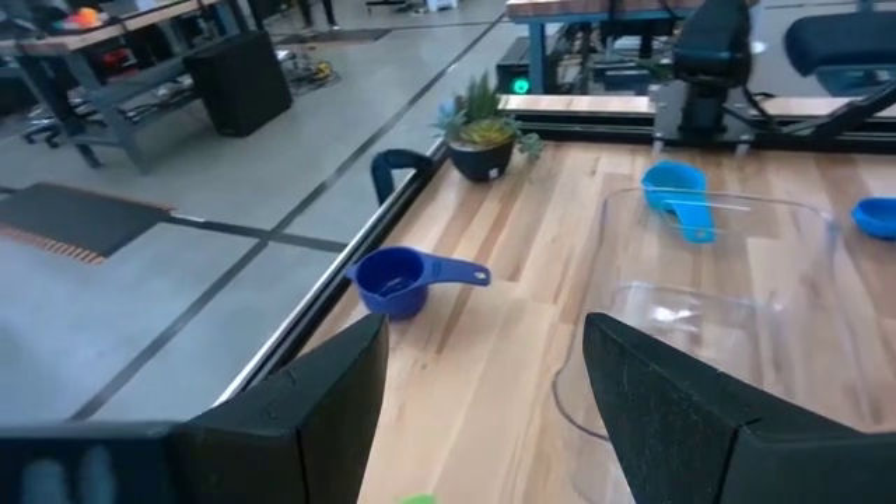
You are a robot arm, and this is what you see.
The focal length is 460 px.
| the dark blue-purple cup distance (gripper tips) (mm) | 401 |
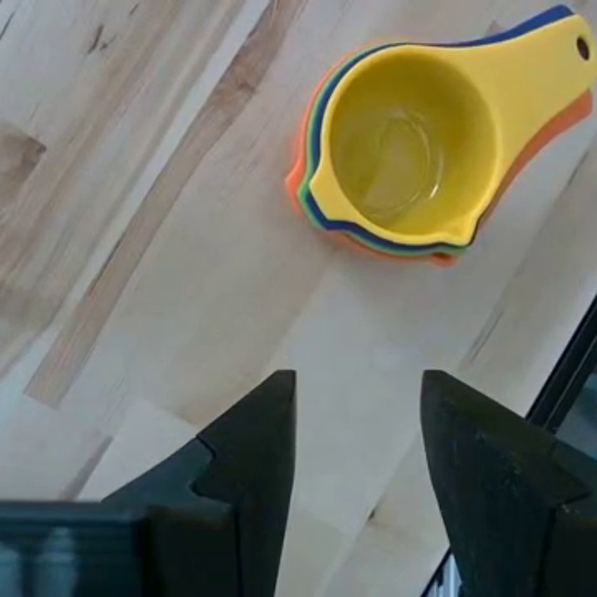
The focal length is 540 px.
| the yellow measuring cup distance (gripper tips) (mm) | 149 |
